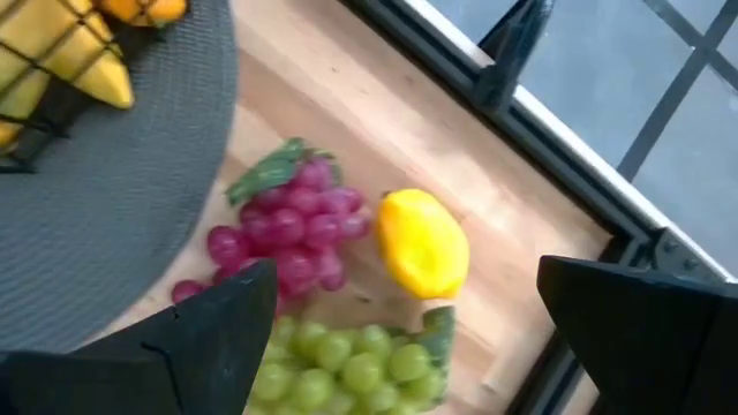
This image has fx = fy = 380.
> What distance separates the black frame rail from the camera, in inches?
I'd estimate 10.1 inches.
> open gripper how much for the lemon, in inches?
Something like 2.1 inches.
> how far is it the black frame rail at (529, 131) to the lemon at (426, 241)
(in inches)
They're about 4.6 inches apart.
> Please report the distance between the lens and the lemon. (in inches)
8.2 inches, roughly.
